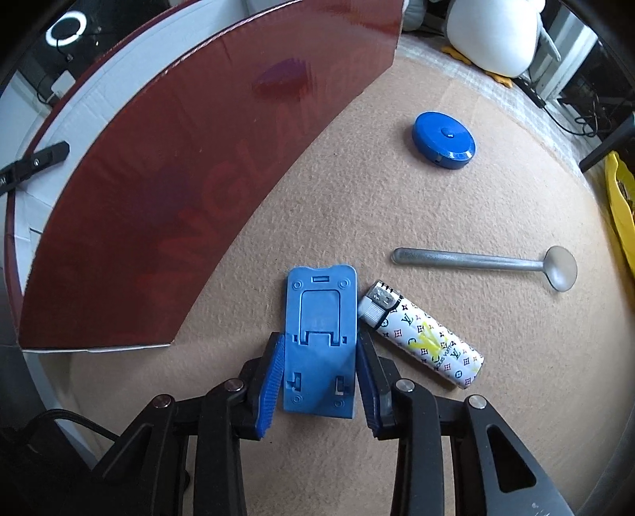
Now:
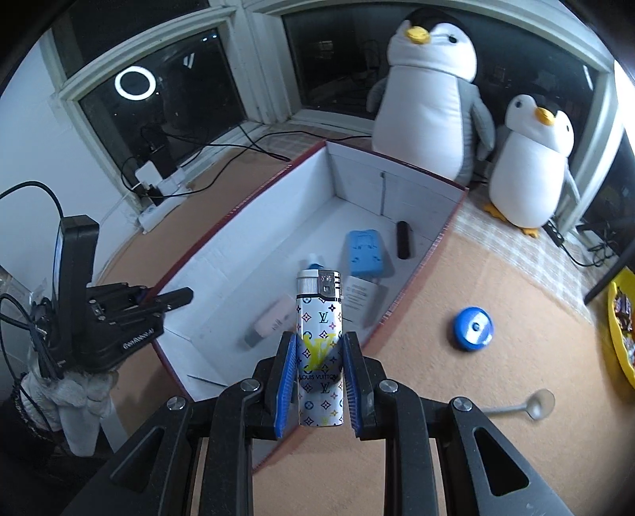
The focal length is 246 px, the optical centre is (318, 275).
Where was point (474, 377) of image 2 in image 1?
[458, 205]
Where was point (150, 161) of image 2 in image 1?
[66, 70]
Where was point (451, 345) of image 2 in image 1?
[413, 155]
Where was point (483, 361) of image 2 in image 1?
[469, 186]
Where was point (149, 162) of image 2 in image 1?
[65, 71]
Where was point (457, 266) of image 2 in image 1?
[409, 81]
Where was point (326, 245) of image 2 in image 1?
hidden
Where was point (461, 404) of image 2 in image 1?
on the gripper
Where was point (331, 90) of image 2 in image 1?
out of view
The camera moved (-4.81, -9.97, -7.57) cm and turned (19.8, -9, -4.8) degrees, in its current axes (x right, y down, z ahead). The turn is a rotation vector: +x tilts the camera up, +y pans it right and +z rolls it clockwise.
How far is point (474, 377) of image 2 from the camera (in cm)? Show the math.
In image 1: (458, 205)
Lens distortion: too large to triangulate
Depth ~ 20.6 cm
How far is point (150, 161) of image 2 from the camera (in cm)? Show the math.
In image 1: (66, 70)
Lens distortion: too large to triangulate
Depth ~ 37.7 cm
